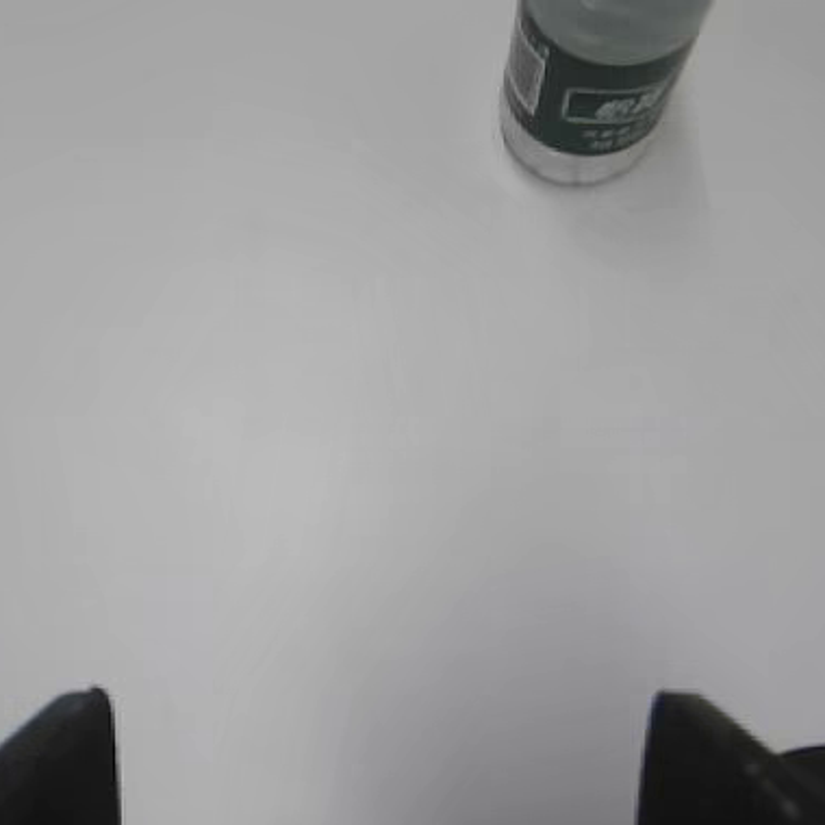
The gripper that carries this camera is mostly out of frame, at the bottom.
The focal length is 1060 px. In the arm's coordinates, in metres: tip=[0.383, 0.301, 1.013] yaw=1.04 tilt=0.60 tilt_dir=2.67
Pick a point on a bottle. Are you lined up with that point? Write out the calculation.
Bottle: at (595, 66)
Where the gripper would land if it went straight down: (391, 754)
Error right in the image ≈ 0.062 m
Error up in the image ≈ 0.206 m
Image right, in the arm's axes = (cos(yaw), sin(yaw)) = (cos(1.04), sin(1.04)) = (0.506, 0.862)
Image up, in the arm's axes = (-sin(yaw), cos(yaw)) = (-0.862, 0.506)
Move = error right · image right + error up · image up = 0.062 · (0.506, 0.862) + 0.206 · (-0.862, 0.506) = (-0.146, 0.158) m
Target = tip + move = (0.383, 0.301) + (-0.146, 0.158) = (0.237, 0.459) m
Length of the move = √((-0.146)² + 0.158²) = 0.215 m
Lined up (within 0.02 m)? 0.215 ≥ 0.02, so no
